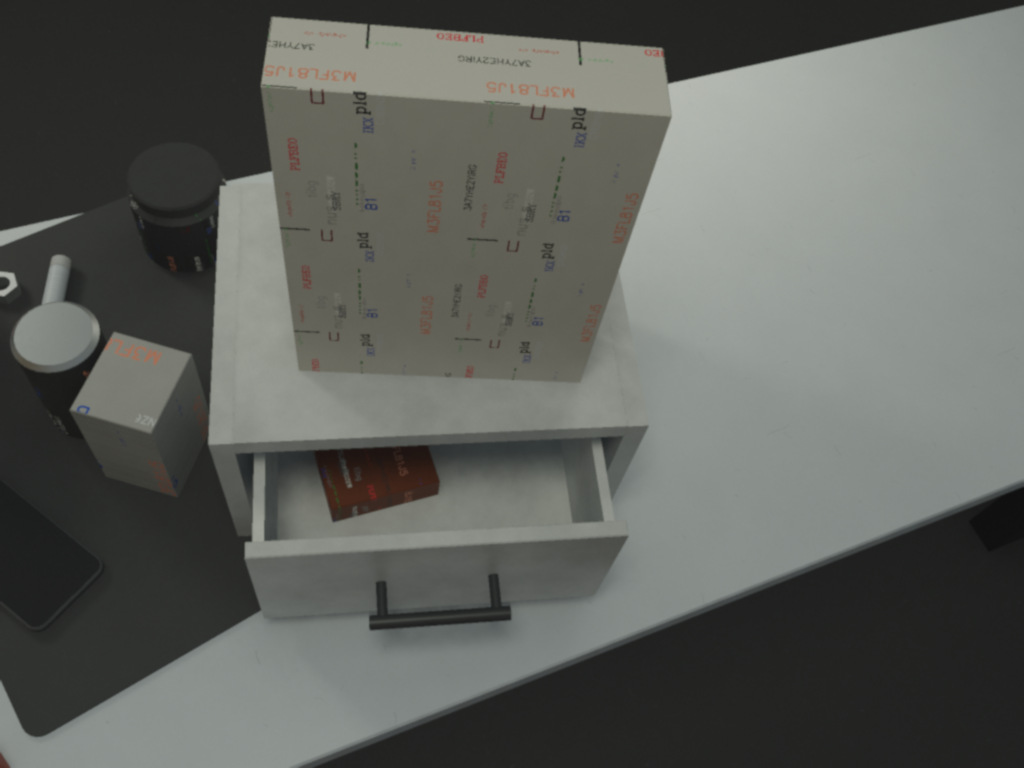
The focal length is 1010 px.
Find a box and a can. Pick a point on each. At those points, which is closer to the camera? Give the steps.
Box: pixel (455, 193), depth ≈ 56.9 cm
Can: pixel (58, 356), depth ≈ 77.4 cm
Comparison: 56.9 < 77.4
Closer to the camera: box
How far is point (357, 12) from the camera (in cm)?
222.9
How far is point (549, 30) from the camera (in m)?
2.271
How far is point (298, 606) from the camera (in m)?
0.779
